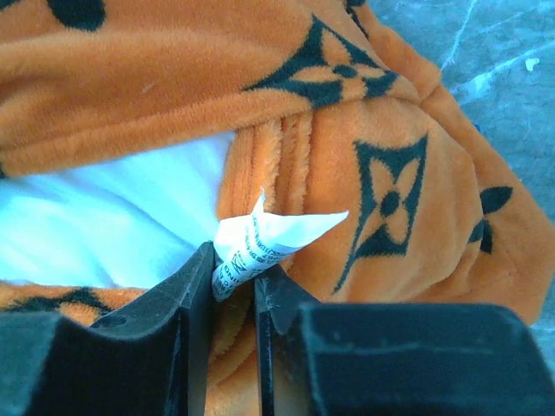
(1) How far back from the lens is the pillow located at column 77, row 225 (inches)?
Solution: ~5.1 inches.
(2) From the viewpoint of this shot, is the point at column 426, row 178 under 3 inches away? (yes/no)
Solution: No.
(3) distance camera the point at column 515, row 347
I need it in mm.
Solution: ~33 millimetres.
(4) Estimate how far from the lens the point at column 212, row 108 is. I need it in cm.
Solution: ~12.5 centimetres.
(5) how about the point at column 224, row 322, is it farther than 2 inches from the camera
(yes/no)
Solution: Yes.
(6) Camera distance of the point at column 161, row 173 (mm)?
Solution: ~130 millimetres.
